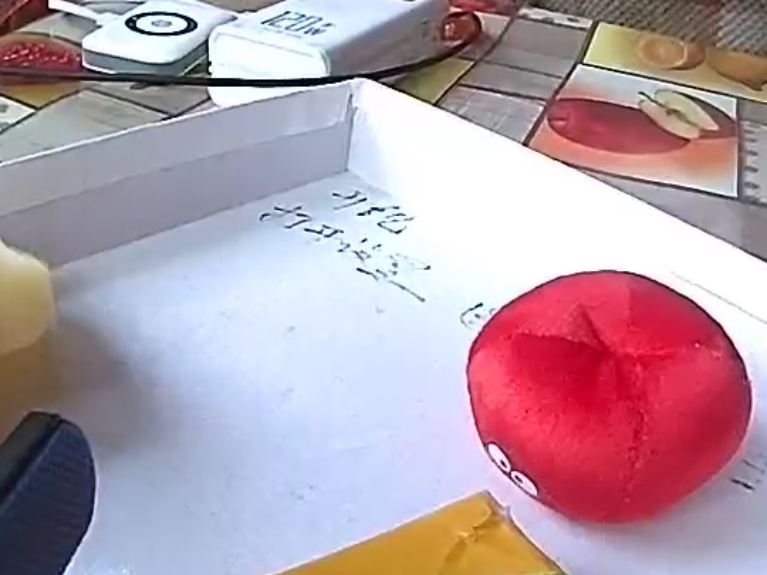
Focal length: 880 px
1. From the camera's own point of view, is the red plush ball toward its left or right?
right
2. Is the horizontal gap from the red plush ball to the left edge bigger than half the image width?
yes
